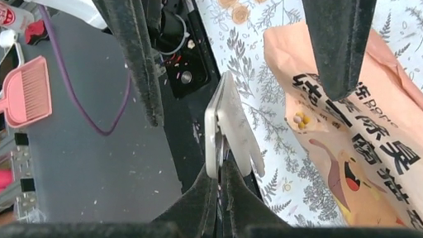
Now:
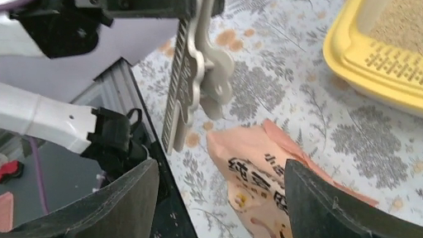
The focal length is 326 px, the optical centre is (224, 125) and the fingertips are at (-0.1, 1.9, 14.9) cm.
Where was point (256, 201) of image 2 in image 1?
[323, 126]
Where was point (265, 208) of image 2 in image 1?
[333, 136]
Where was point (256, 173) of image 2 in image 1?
[333, 103]
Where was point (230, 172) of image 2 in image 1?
[292, 87]
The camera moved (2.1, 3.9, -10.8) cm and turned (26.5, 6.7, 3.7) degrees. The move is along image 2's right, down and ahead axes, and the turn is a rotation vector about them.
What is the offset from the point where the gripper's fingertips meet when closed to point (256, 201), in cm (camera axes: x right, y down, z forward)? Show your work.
Same point in image 1: (323, 126)
Lens distortion: small
Corrected for the turn = (323, 126) rotated by (-26.5, -6.7, -3.7) degrees = (296, 280)
Shift in y = 280 − 201 = 79 px
Pixels from centre = 280 − 125 = 155 px
Depth = (focal length × move down − pixels from centre × move ahead) ÷ shift = (326 × 3.9 − 155 × (-10.8)) ÷ 79 = (1271.4 − (-1674)) ÷ 79 = 2945.4 ÷ 79 = 37.3 cm
Right of the camera = (x − centre x) × depth ÷ focal length = (256 − 224) × 37.3 ÷ 326 = 3.7 cm
Down from the camera = (y − centre y) × depth ÷ focal length = (201 − 125) × 37.3 ÷ 326 = 8.7 cm
Offset = (right, down, depth) − fingertips = (3.7, 8.7, 37.3) − (-0.1, 1.9, 14.9) = (3.8, 6.8, 22.4) cm
Between the fingers? no
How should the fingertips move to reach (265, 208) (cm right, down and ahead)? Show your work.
Same point in image 1: (333, 136)
Lens distortion: small
Corrected for the turn = (333, 136) rotated by (-26.5, -6.7, -3.7) degrees = (308, 291)
Shift in y = 291 − 208 = 83 px
Pixels from centre = 291 − 125 = 166 px
Depth = (focal length × move down − pixels from centre × move ahead) ÷ shift = (326 × 3.9 − 166 × (-10.8)) ÷ 83 = (1271.4 − (-1792.8)) ÷ 83 = 3064.2 ÷ 83 = 36.9 cm
Right of the camera = (x − centre x) × depth ÷ focal length = (265 − 224) × 36.9 ÷ 326 = 4.6 cm
Down from the camera = (y − centre y) × depth ÷ focal length = (208 − 125) × 36.9 ÷ 326 = 9.4 cm
Offset = (right, down, depth) − fingertips = (4.6, 9.4, 36.9) − (-0.1, 1.9, 14.9) = (4.7, 7.5, 22.0) cm
Between the fingers? no
